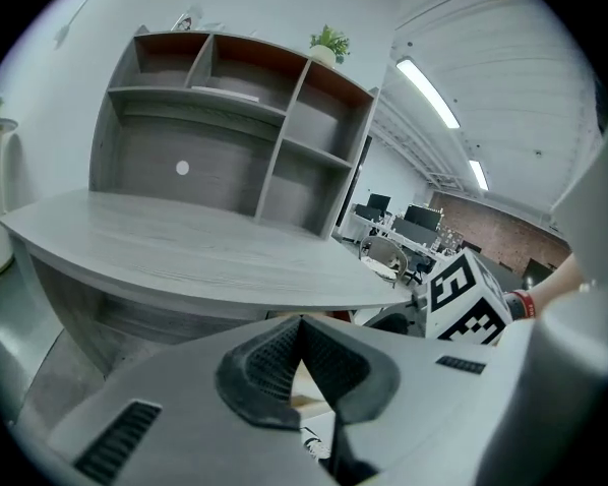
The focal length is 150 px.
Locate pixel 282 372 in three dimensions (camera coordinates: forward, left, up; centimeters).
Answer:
(7.9, 1.3, -8.2)

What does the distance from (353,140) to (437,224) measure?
219.3 centimetres

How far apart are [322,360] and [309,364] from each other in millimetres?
19

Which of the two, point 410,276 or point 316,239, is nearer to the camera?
point 316,239

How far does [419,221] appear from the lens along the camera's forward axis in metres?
2.10

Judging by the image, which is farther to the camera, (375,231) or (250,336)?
(375,231)

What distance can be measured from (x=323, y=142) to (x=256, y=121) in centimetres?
25.4

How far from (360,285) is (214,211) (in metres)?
0.48

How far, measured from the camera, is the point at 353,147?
1.579 feet

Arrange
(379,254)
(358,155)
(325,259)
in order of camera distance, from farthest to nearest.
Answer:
(379,254), (358,155), (325,259)

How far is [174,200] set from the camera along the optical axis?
1.370 feet

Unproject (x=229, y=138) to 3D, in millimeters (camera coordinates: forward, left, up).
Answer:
(425, 249, 353)

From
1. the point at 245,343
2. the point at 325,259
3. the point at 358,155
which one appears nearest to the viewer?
the point at 245,343

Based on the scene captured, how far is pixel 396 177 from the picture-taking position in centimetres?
371.5

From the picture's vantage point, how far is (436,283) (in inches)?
5.25

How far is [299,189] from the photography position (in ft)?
1.87

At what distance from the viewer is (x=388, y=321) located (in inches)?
7.69

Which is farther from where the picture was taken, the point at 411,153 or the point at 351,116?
the point at 411,153

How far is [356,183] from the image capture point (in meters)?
3.51

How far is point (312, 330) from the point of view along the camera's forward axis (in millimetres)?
93

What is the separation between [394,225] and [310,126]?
2.54 meters

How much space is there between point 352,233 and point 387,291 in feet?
12.49

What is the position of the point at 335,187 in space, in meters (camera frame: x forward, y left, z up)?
(0.551, -0.117, 0.208)
